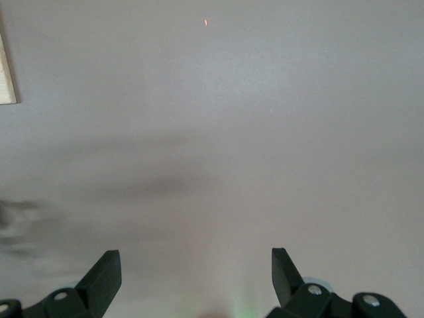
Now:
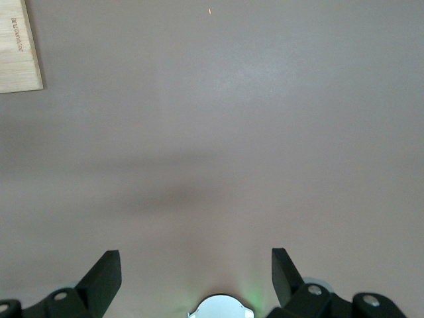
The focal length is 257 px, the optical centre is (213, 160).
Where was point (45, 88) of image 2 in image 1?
[19, 102]
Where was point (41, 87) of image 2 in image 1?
[14, 101]
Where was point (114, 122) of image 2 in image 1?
[99, 140]
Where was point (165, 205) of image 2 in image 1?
[155, 229]
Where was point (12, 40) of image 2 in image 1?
out of view
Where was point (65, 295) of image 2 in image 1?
on the gripper
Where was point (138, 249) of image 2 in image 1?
[124, 275]
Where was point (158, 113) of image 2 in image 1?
[147, 132]
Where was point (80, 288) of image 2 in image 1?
on the gripper
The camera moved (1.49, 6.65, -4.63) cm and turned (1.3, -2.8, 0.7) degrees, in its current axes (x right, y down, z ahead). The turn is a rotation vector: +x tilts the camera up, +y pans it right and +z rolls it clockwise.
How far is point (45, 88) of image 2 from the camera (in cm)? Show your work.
Match in image 1: (19, 102)
Lens distortion: small
With the camera's turn undone = (19, 102) rotated by (-1.3, 2.8, -0.7) degrees = (38, 112)
Shift in y = 112 - 88 = 24 px
Pixels from centre = 112 - 160 = -48 px
Depth = (focal length × move down - pixels from centre × move ahead) / shift = (257 × 6.65 - (-48) × (-4.63)) / 24 = (1709.05 - 222.24) / 24 = 1486.81 / 24 = 62.0 cm
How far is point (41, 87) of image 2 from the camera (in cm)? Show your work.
Match in image 1: (14, 101)
Lens distortion: small
With the camera's turn undone = (14, 101) rotated by (-1.3, 2.8, -0.7) degrees = (34, 111)
Shift in y = 111 - 87 = 24 px
Pixels from centre = 111 - 160 = -49 px
Depth = (focal length × move down - pixels from centre × move ahead) / shift = (257 × 6.65 - (-49) × (-4.63)) / 24 = (1709.05 - 226.87) / 24 = 1482.18 / 24 = 61.8 cm
